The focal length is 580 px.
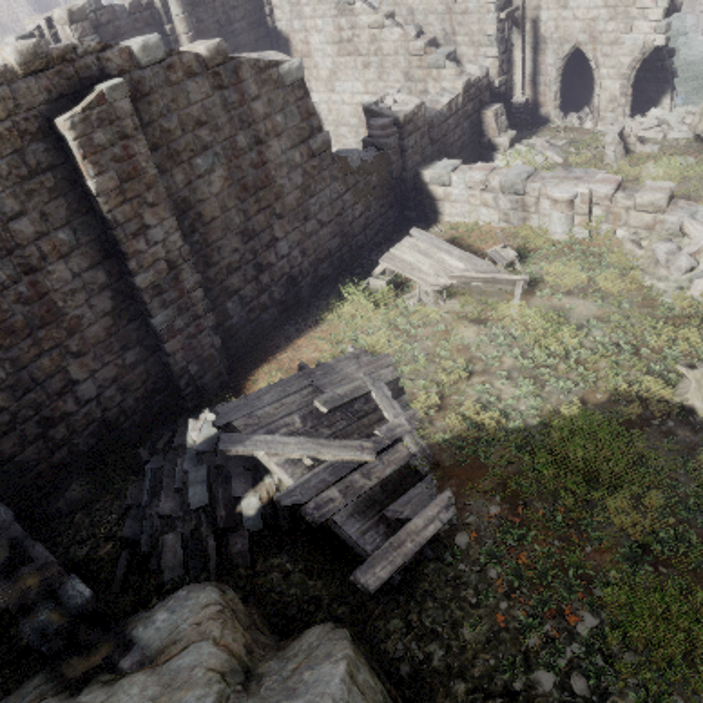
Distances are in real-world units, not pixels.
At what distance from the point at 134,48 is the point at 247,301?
19.6 ft

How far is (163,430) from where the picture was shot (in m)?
12.3

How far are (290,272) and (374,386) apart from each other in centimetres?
471

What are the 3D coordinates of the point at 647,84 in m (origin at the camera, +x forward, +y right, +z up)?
(23.76, 12.33, 11.19)

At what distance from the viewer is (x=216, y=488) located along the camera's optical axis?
33.3ft

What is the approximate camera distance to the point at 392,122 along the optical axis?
642 inches

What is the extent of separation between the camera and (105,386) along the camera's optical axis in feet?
37.8

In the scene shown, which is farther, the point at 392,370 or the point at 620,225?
the point at 620,225

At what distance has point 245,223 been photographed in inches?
517

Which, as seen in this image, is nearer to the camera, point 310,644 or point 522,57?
point 310,644

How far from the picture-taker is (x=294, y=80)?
1297 cm

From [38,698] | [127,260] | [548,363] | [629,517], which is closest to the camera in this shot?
[38,698]

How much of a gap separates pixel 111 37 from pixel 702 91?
3105 centimetres

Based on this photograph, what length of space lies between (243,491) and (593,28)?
829 inches

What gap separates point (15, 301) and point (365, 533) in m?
6.89

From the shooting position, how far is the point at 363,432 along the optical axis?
10511 millimetres

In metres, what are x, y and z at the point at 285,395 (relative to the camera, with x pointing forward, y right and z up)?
(10.72, -1.23, -0.78)

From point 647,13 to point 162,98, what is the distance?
17720mm

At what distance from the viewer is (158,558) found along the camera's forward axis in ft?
32.1

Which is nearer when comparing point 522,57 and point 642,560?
point 642,560

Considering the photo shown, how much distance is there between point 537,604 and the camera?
7909 mm

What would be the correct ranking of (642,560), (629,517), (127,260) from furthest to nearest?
(127,260)
(629,517)
(642,560)

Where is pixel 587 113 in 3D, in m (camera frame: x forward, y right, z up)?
(25.20, 10.43, 10.59)
